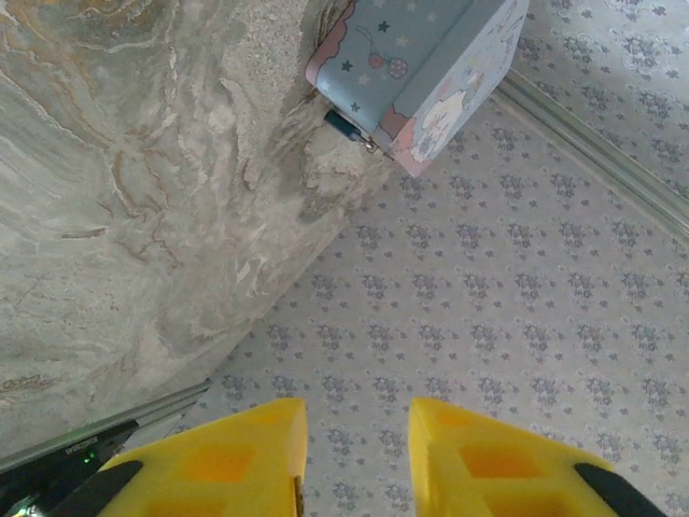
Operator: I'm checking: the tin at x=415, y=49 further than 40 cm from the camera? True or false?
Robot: false
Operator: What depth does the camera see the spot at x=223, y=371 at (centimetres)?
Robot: 72.6 cm
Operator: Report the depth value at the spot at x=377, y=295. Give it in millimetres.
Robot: 727 mm
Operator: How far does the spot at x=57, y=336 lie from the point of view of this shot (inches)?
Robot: 9.9 in
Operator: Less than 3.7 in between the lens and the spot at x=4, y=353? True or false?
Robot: false
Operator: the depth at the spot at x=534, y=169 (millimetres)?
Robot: 733 mm
